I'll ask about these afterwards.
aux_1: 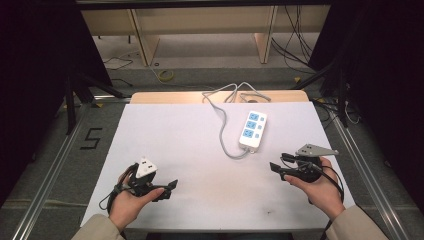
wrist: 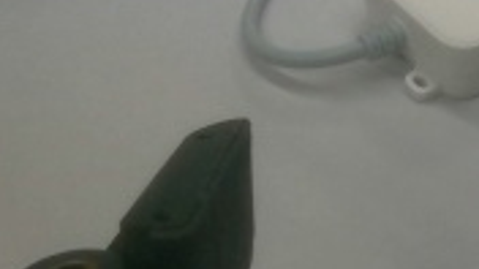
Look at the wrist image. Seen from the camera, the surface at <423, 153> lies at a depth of 206 mm.
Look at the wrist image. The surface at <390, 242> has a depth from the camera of 189 mm.
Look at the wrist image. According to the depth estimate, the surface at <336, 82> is 238 mm from the camera.
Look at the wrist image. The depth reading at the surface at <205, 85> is 256 mm.
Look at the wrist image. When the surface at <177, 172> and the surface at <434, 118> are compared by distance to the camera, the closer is the surface at <177, 172>.
